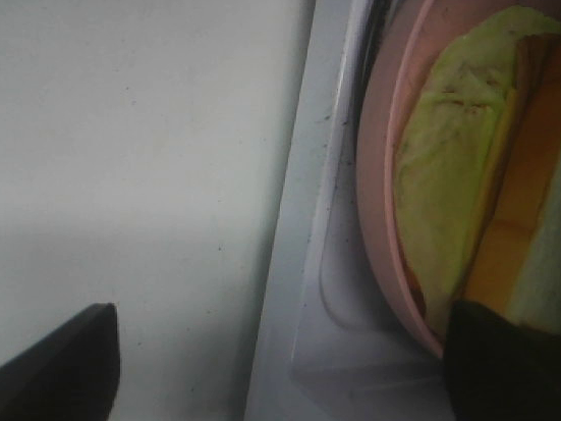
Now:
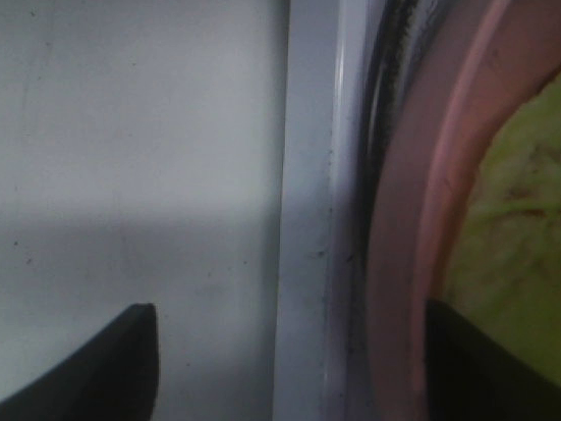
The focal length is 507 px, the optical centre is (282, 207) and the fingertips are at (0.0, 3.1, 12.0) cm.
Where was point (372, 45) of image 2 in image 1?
out of view
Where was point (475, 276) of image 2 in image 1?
[421, 136]
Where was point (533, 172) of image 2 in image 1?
[459, 78]
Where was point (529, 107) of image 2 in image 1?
[461, 39]
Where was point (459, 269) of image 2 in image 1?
[412, 131]
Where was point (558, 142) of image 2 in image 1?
[476, 62]
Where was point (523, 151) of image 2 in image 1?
[456, 64]
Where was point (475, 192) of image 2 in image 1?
[426, 85]
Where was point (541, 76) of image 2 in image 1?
[472, 24]
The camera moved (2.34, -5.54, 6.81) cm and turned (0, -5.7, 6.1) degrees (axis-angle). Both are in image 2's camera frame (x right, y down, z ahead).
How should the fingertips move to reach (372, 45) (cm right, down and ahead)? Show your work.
Same point in image 1: out of view, so can't triangulate
Depth by eye ≈ 13.0 cm
Right of the camera = (x - centre x) * depth / focal length = (372 - 282) * 13.0 / 507 = 2.3 cm
Down from the camera = (y - centre y) * depth / focal length = (45 - 207) * 13.0 / 507 = -4.2 cm
From the fingertips = (right, down, depth) - fingertips = (2.3, -4.2, 13.0) - (0.0, 3.1, 12.0) = (2.3, -7.3, 1.0) cm
Would closing now pinch that exact spot? no
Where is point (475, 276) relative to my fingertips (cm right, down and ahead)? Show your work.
Same point in image 1: (421, 136)
Lens distortion: small
Corrected for the turn = (421, 136) rotated by (0, 5.7, -6.1) degrees = (468, 116)
Parallax in y = 116 - 276 = -160 px
Pixels from centre = 116 - 207 = -91 px
Depth = (focal length * move down - pixels from centre * move ahead) / parallax = (507 * (-5.54) - (-91) * 6.81) / (-160) = (-2808.78 - (-619.71)) / (-160) = -2189.07 / (-160) = 13.7 cm
Right of the camera = (x - centre x) * depth / focal length = (475 - 282) * 13.7 / 507 = 5.2 cm
Down from the camera = (y - centre y) * depth / focal length = (276 - 207) * 13.7 / 507 = 1.9 cm
From the fingertips = (right, down, depth) - fingertips = (5.2, 1.9, 13.7) - (0.0, 3.1, 12.0) = (5.2, -1.2, 1.7) cm
Would closing now pinch that exact spot? no
